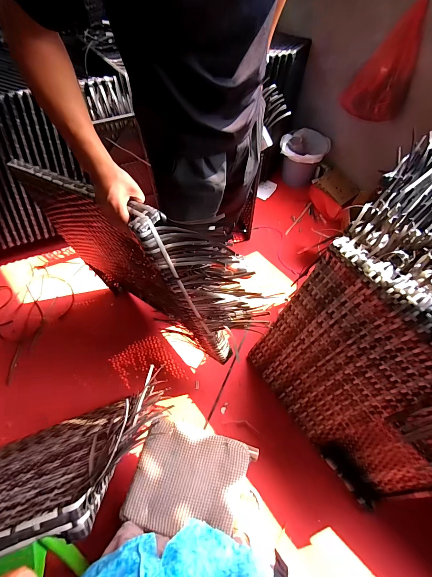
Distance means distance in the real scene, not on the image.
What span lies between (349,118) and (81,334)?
1644mm

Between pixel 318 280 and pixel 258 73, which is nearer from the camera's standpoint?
pixel 258 73

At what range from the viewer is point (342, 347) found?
853 millimetres

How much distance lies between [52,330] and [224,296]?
1043mm

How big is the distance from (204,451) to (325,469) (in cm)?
52.5

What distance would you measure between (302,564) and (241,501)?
27.2 cm

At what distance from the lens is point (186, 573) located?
0.34m

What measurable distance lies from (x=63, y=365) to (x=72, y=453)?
0.59m

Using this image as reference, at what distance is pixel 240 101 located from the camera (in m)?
0.60

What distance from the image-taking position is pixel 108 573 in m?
0.36

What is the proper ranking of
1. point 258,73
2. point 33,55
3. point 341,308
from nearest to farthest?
point 33,55
point 258,73
point 341,308

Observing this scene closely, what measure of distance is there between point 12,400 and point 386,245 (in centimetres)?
149.4

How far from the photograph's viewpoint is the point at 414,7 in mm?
981

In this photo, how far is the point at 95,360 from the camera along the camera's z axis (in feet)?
4.23

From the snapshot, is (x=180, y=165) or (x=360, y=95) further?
(x=360, y=95)

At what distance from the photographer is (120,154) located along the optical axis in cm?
117.1

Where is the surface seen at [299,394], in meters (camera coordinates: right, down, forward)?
(0.313, 0.392, 1.080)

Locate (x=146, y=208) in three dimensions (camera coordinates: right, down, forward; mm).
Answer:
(-137, -158, 573)

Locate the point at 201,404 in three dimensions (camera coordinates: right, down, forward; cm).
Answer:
(-5.6, 47.7, 120.5)

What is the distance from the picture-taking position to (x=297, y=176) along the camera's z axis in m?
1.67

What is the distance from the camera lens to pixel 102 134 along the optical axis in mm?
1100

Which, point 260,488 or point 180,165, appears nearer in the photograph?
point 180,165

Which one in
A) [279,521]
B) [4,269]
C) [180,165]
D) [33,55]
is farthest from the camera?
[4,269]
